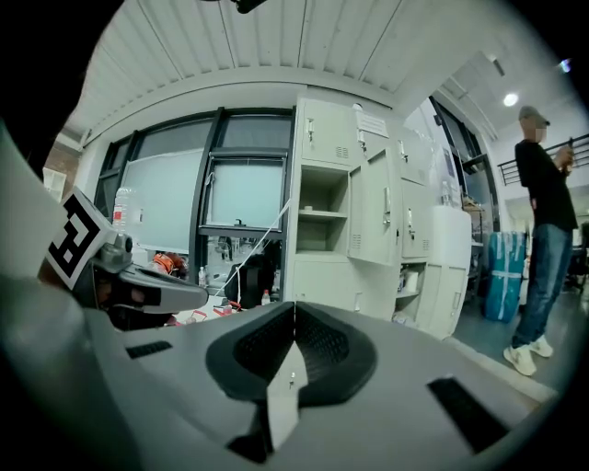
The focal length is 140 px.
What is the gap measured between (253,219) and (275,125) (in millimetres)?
1182

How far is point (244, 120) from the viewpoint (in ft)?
4.61

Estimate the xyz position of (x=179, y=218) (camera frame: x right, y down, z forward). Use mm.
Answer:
(-1290, -165, 1296)

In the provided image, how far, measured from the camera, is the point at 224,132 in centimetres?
138.9

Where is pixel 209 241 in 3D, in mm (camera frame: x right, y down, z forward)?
(-940, 92, 1387)

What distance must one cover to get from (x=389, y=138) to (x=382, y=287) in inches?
34.38

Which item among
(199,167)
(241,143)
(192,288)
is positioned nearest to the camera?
(192,288)

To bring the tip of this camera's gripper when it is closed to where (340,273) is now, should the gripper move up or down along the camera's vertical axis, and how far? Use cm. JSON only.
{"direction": "down", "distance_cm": 13.5}

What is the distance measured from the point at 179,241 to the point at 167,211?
0.41 metres

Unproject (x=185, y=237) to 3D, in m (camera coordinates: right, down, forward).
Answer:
(-1.201, 0.052, 1.296)

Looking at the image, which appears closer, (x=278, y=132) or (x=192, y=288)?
(x=192, y=288)

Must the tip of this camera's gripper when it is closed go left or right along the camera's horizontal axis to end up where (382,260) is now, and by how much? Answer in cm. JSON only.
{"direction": "right", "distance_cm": 29.7}

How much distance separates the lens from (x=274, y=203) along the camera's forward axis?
1.36 m

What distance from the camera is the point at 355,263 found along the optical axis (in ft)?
2.03

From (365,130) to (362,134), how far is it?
5.2 cm

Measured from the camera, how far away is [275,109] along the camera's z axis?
1.35 meters

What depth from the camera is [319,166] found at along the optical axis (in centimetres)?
62.5

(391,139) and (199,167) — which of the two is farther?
(199,167)

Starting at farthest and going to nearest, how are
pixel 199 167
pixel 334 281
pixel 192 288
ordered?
pixel 199 167
pixel 334 281
pixel 192 288

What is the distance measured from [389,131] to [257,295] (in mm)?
1445

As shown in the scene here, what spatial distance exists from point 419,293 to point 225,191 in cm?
186.5

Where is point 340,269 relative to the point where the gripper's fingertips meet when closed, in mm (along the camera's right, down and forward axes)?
(216, 113, 505)

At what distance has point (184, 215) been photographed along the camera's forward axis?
1298mm

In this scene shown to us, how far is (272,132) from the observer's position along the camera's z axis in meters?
1.42

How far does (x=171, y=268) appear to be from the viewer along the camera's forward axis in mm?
1191

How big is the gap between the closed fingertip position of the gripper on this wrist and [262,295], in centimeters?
104.8

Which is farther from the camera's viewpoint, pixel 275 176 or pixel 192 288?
pixel 275 176
